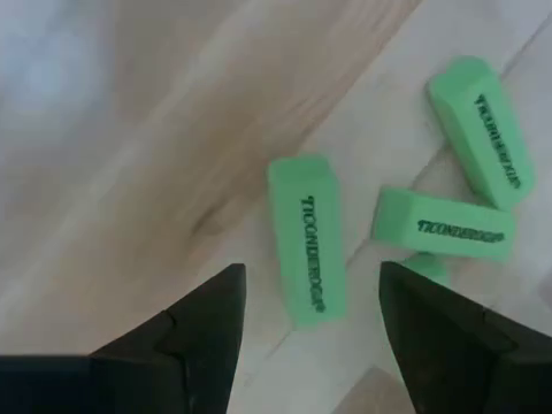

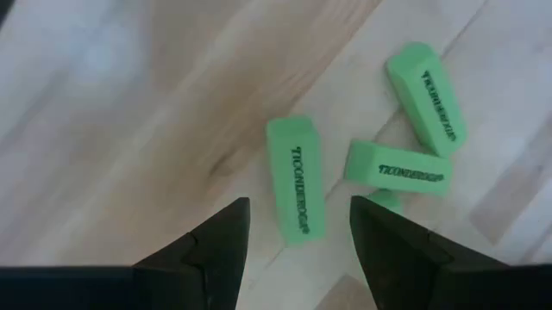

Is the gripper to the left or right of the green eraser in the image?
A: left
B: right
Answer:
A
